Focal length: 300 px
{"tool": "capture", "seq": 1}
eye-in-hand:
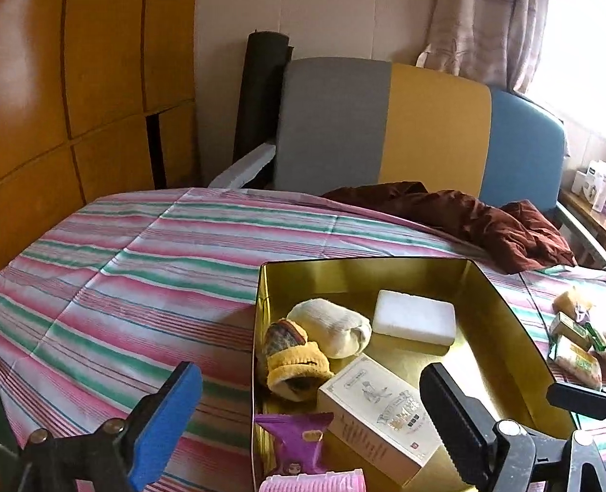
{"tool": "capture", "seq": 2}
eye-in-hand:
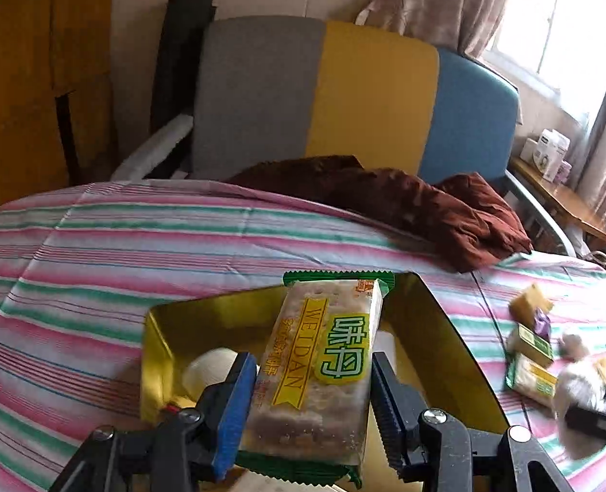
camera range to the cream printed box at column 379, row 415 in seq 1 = 176 mm
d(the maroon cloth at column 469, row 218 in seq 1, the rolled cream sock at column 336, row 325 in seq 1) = 374 mm
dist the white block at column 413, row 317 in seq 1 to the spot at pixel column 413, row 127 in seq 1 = 827 mm
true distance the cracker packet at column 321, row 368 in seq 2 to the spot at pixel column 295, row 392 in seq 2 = 14 mm
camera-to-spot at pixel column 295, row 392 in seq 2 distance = 100 mm
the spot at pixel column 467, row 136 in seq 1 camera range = 884 mm
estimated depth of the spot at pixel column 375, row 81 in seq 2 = 808 mm
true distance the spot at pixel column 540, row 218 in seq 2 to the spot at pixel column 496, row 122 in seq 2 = 382 mm
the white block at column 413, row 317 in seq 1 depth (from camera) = 310 mm
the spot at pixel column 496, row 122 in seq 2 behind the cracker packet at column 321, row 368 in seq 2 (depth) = 741 mm
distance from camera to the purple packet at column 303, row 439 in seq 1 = 172 mm
